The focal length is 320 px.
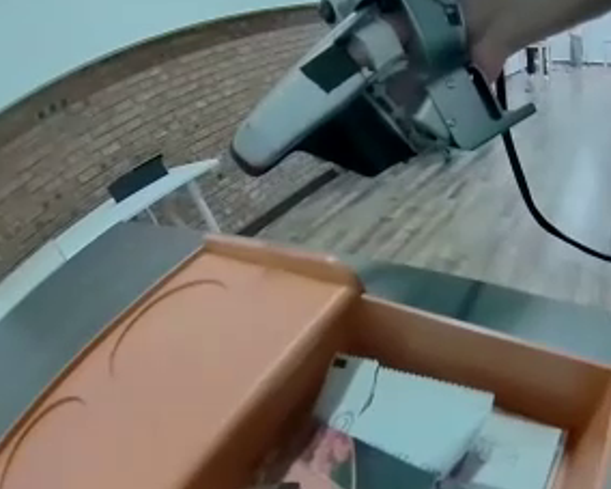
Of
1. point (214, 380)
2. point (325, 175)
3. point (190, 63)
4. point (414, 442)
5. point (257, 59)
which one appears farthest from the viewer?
point (325, 175)

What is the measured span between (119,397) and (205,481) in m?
0.07

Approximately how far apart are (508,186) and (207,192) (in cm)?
179.4

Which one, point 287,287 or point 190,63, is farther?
point 190,63

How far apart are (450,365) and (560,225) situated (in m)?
1.69

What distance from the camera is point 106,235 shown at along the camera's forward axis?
32.74 inches

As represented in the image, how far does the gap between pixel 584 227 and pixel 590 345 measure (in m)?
1.64

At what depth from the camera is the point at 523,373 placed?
101 mm

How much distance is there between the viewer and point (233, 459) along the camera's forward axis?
0.11 meters

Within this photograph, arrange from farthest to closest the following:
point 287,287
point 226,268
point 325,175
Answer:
point 325,175 > point 226,268 > point 287,287

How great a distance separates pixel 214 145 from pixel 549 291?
75.08 inches

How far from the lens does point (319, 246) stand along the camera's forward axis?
6.065 ft

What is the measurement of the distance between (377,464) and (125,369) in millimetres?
136

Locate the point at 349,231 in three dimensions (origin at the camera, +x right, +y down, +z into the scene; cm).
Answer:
(24.8, -7.8, 187.7)

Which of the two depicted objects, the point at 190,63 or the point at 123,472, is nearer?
the point at 123,472

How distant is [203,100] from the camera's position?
190.9 centimetres

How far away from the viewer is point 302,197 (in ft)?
8.27

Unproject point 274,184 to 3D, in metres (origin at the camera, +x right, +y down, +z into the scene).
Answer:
(-0.216, -0.417, 2.333)

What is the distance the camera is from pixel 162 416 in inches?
4.75

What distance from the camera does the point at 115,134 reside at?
1.61 meters

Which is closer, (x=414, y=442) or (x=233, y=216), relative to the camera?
(x=414, y=442)

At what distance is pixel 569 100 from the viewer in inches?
119.16

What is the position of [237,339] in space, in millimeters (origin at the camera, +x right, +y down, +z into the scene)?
(-32, 42, 145)
